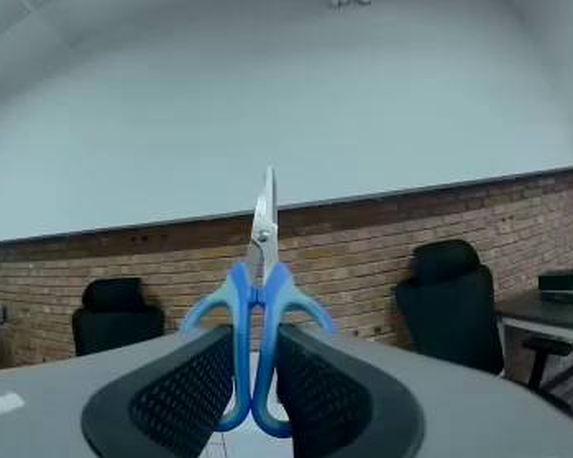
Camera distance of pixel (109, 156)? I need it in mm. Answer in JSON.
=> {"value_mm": 1126}
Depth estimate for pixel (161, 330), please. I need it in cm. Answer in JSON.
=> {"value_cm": 105.6}
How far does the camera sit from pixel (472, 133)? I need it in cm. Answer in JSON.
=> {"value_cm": 115.0}
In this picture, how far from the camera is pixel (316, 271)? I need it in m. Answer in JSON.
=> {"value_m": 1.184}
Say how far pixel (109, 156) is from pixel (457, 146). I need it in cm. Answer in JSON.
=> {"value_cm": 187.4}
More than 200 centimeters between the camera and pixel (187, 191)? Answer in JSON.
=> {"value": false}
